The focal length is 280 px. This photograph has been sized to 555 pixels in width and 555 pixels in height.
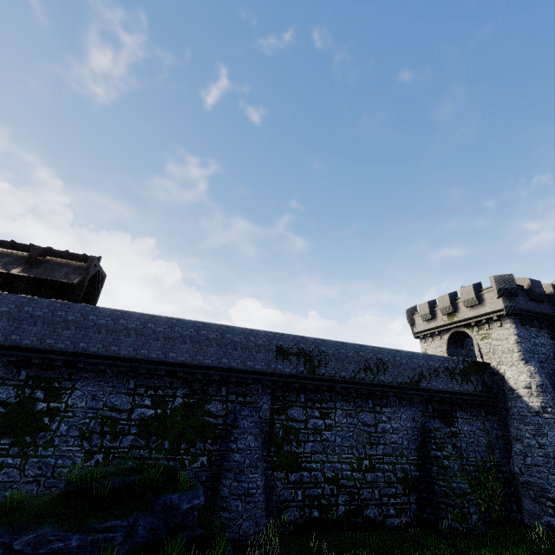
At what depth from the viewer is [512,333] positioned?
21.7m

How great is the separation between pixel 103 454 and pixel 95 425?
144 cm

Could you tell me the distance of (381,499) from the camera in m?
16.8

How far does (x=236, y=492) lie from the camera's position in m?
13.5

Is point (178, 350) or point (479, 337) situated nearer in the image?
point (178, 350)

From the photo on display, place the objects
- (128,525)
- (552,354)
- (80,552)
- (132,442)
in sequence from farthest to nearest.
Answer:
1. (552,354)
2. (132,442)
3. (128,525)
4. (80,552)

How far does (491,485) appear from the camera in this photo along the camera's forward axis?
1931 centimetres

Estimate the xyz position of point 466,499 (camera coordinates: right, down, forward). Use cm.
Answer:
(1119, 1314, 1639)

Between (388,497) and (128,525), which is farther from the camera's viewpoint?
(388,497)

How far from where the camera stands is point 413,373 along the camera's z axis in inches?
796

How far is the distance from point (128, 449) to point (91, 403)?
3.02 metres

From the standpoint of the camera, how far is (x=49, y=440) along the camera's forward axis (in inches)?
520

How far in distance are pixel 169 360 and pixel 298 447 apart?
9.14 metres

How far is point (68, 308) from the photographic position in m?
15.1

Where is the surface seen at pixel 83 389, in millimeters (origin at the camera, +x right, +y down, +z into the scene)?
(-10018, 5805, 14344)

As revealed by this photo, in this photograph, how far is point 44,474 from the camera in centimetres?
1272

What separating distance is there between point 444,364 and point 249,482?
54.2ft

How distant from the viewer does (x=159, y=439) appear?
14539 millimetres

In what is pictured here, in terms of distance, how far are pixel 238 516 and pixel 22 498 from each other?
848cm

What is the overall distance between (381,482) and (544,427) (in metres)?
11.7

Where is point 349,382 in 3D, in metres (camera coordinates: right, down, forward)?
(4.82, 7.02, 18.48)

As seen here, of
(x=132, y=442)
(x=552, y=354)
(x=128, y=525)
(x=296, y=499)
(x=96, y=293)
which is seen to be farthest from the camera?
(x=552, y=354)
